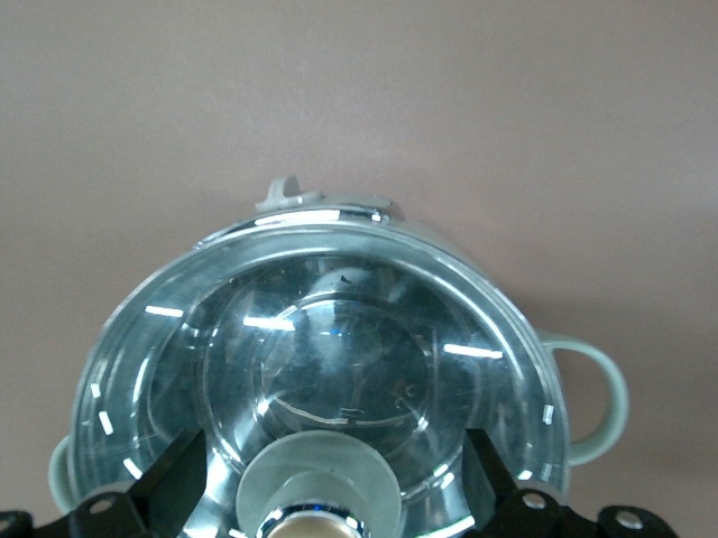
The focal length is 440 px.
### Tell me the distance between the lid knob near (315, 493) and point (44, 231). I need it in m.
The 3D distance between the lid knob near (315, 493) and point (44, 231) comes to 0.296 meters.

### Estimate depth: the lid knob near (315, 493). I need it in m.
The distance from the camera to the lid knob near (315, 493) is 0.179 meters.

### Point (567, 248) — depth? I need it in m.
Point (567, 248) appears at a camera distance of 0.323 meters.

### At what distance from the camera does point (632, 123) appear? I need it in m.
Point (632, 123) appears at a camera distance of 0.307 meters.

